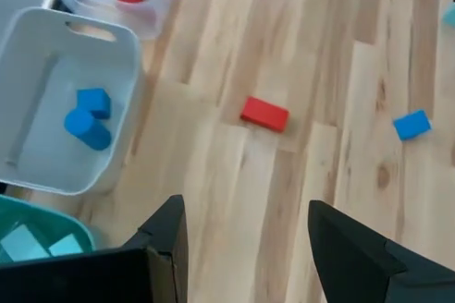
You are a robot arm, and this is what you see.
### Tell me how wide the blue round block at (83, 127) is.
approximately 2.8 cm

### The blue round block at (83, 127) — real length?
approximately 6.1 cm

